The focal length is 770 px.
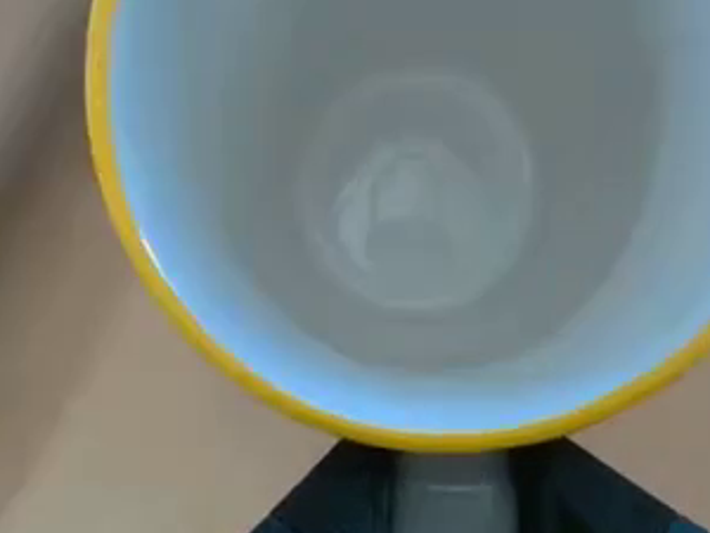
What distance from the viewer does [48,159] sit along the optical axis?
0.22 meters

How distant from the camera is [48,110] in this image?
0.719 ft

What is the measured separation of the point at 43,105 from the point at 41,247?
40 millimetres

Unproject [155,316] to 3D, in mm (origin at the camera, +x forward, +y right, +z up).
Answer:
(217, -56, -14)

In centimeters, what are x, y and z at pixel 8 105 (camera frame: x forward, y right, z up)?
(21.9, -9.7, 4.5)

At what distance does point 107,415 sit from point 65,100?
89 millimetres

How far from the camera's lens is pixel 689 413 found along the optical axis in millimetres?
217

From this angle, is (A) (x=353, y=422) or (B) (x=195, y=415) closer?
(A) (x=353, y=422)

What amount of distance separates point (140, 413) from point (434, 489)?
14.4cm

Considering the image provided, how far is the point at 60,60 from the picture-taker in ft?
0.72

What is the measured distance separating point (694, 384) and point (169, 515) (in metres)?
0.16

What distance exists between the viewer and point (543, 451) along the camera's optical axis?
9.0 cm

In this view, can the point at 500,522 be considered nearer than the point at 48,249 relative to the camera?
Yes

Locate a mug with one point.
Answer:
(462, 140)

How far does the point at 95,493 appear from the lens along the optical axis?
0.705 ft

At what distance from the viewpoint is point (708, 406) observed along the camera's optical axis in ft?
0.71

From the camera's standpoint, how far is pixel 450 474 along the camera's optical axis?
0.09 meters
